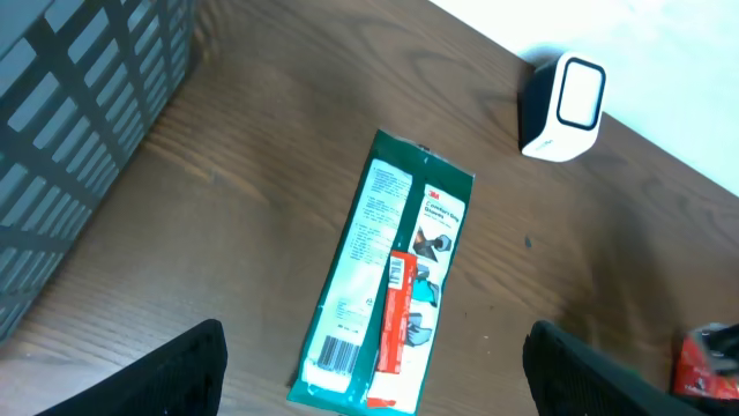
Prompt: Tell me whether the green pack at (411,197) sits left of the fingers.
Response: no

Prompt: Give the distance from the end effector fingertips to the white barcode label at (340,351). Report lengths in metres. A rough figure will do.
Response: 0.29

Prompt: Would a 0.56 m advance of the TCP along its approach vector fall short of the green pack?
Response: no

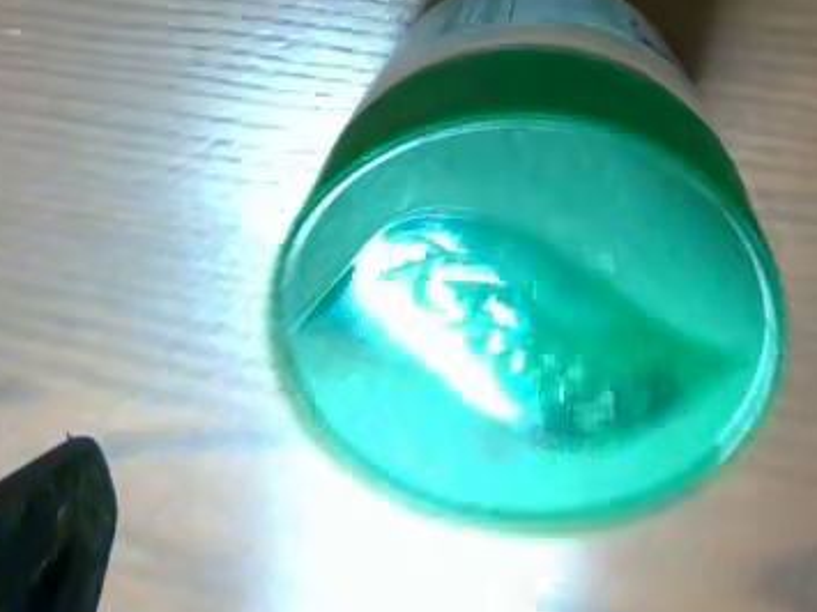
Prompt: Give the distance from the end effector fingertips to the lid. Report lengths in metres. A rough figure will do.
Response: 0.02

